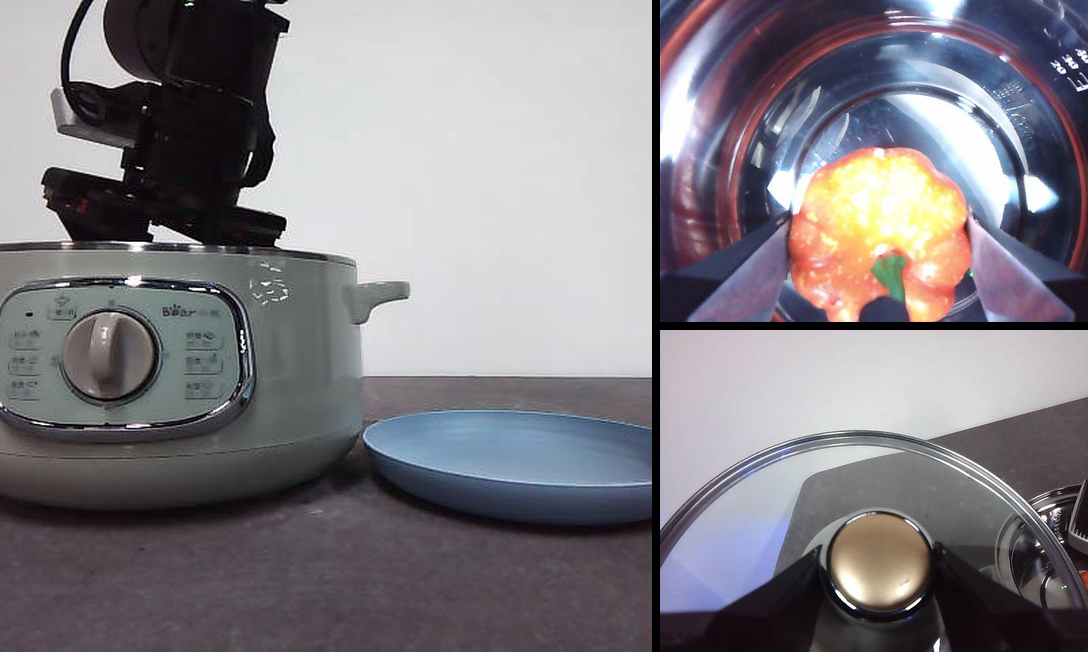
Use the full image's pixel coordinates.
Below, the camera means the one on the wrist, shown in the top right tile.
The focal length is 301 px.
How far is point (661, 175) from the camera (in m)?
0.11
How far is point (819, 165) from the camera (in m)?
0.17
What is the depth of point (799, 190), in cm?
17.1
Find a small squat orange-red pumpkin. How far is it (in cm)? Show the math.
Position in the image: (881, 222)
Edges: (790, 234), (966, 234)
Span in pixels = 966 - 790 = 176 px
Real span: about 6.7 cm
Distance from the camera = focal length * real span / span in pixels = 301 * 6.7 / 176 = 11.5 cm
